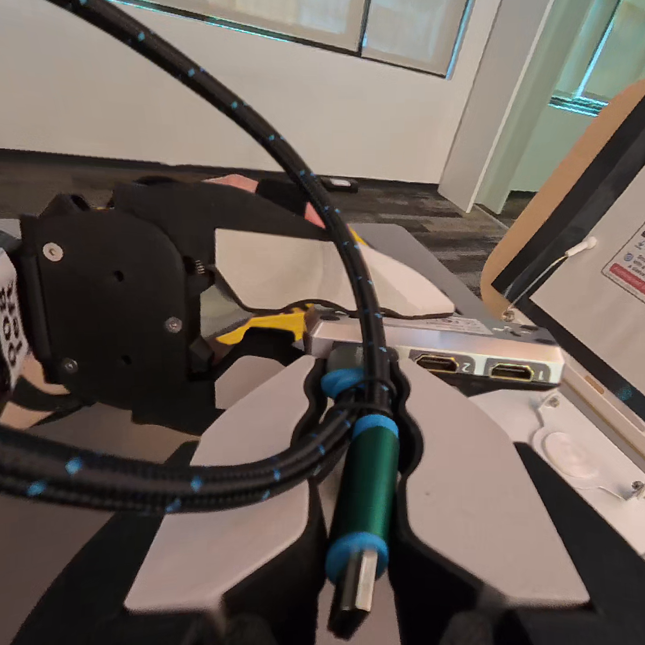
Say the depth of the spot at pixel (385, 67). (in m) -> about 3.045 metres
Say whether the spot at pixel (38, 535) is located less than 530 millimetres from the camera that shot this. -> yes
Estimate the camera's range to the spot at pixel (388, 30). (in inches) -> about 117.9 inches
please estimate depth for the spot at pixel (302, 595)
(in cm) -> about 6.8 centimetres
